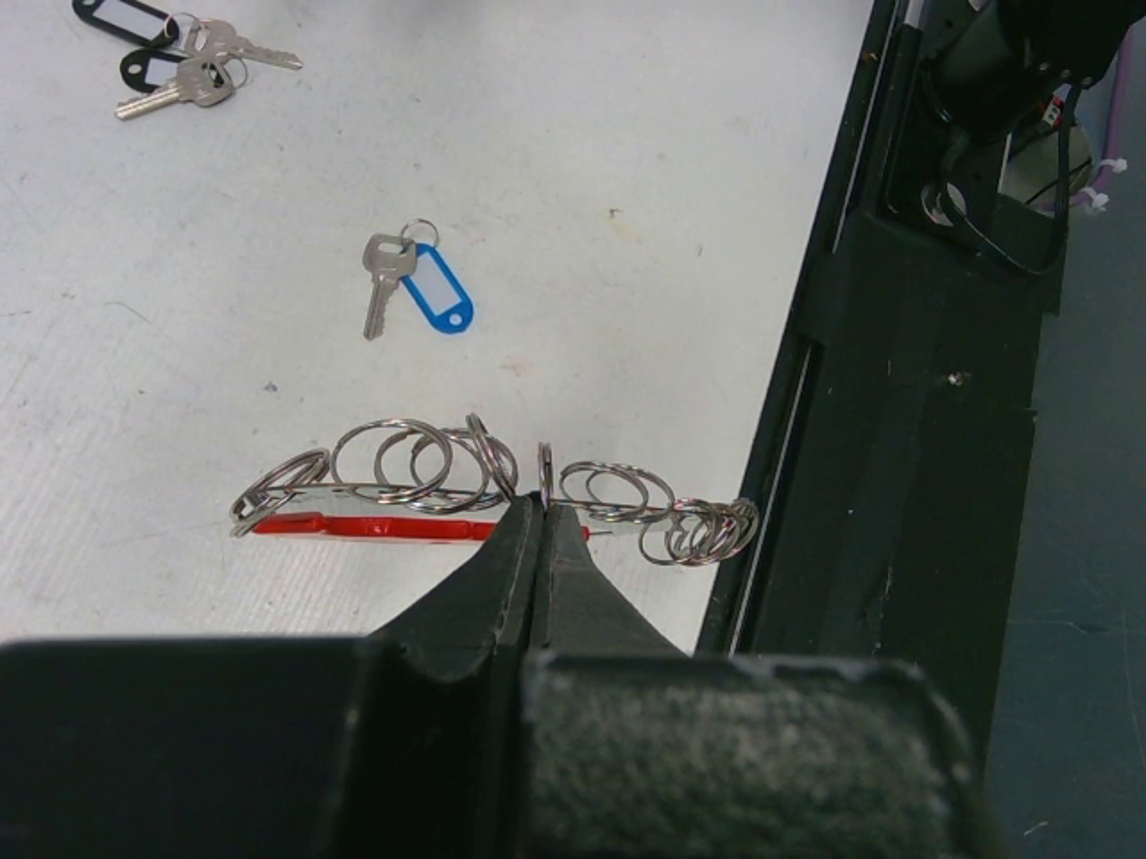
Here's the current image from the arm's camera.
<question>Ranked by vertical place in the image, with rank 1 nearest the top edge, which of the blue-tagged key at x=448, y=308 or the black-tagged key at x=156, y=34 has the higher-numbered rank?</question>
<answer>the blue-tagged key</answer>
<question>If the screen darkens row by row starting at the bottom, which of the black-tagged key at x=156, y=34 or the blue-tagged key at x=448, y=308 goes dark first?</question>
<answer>the blue-tagged key</answer>
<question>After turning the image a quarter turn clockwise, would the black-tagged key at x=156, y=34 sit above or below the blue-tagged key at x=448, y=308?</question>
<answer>above</answer>
